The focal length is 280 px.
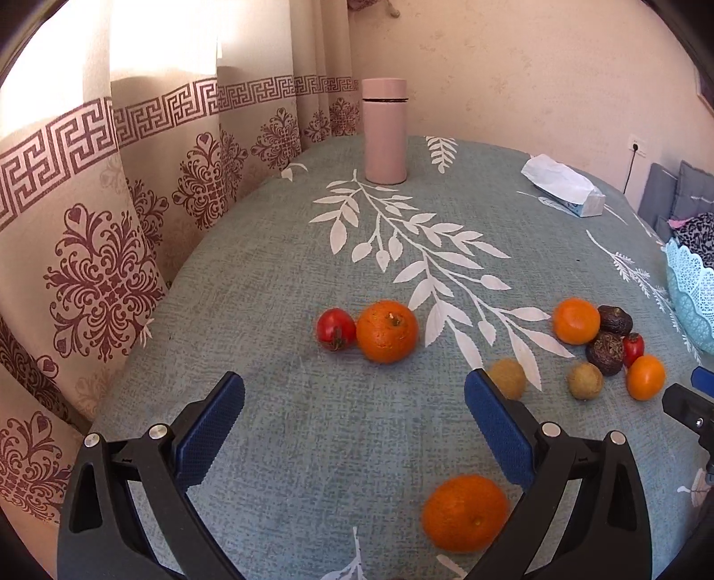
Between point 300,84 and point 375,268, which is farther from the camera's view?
point 300,84

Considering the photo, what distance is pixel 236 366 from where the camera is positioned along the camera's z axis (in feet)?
0.504

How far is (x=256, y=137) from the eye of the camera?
1.457 ft

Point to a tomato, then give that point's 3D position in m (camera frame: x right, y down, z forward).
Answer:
[335,329], at (-0.011, 0.021, 0.165)

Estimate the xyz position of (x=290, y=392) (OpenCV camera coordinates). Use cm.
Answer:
(-3.7, 5.8, 15.1)

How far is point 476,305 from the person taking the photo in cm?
20.3

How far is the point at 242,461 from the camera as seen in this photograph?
11.7cm

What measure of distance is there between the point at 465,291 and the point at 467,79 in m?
1.152

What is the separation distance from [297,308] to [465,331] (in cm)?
12.3

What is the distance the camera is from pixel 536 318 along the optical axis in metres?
0.189

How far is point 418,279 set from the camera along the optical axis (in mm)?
225

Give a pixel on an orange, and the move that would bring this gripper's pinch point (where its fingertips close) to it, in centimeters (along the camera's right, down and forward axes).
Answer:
(387, 330), offset (1.9, -1.4, 2.5)

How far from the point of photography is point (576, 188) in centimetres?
29.5

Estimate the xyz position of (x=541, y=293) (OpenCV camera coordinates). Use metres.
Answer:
(0.170, -0.001, 0.209)

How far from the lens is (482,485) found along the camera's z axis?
8.8 cm

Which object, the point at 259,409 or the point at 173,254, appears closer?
the point at 259,409

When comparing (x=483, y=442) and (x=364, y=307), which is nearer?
(x=483, y=442)

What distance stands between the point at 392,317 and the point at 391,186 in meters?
0.267

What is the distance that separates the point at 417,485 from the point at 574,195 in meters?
0.431

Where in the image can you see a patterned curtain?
[111,222]
